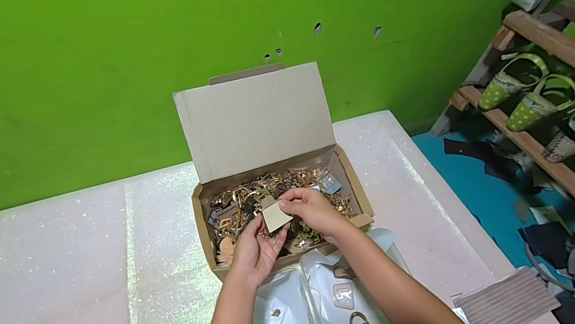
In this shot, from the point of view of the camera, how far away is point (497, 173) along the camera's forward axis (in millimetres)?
874

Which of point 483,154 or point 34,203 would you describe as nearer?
point 34,203

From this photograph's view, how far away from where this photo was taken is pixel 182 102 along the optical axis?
52.1cm

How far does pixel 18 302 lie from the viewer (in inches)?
19.71

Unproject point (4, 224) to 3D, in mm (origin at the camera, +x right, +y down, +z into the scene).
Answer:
(-628, 139, 574)

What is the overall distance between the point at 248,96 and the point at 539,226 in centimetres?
87.7

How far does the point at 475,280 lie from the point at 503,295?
5.0cm

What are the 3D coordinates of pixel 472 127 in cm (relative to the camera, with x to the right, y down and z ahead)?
(69.3, -13.1, 97.1)

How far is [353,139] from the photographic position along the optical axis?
748 millimetres

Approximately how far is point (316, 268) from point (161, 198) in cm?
40.6

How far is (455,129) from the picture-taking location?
969mm

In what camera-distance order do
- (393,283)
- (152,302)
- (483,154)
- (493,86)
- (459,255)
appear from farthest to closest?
1. (483,154)
2. (493,86)
3. (459,255)
4. (152,302)
5. (393,283)

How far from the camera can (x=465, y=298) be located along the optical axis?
0.520m

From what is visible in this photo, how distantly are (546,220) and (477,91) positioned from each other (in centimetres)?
44.2

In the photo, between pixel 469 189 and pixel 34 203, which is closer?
pixel 34 203

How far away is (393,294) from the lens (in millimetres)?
339

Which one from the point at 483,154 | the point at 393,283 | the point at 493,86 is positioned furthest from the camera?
the point at 483,154

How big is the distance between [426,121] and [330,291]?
2.591ft

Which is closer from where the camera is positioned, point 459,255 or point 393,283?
point 393,283

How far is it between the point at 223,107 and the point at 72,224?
17.29 inches

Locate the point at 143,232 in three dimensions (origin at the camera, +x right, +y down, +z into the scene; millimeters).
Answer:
(-324, 160, 583)

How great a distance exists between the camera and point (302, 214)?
15.70 inches

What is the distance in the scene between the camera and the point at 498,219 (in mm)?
790
